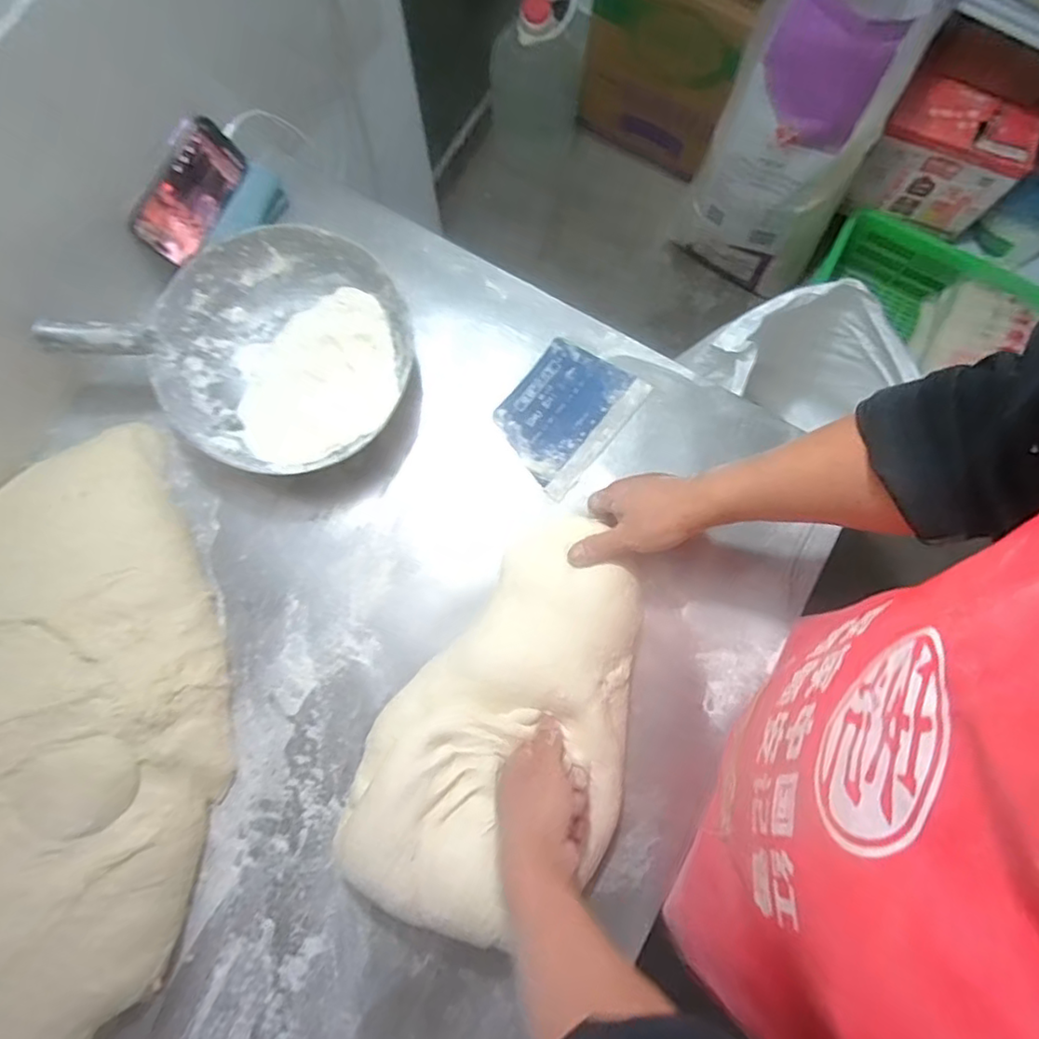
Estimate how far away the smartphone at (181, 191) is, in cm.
65.6
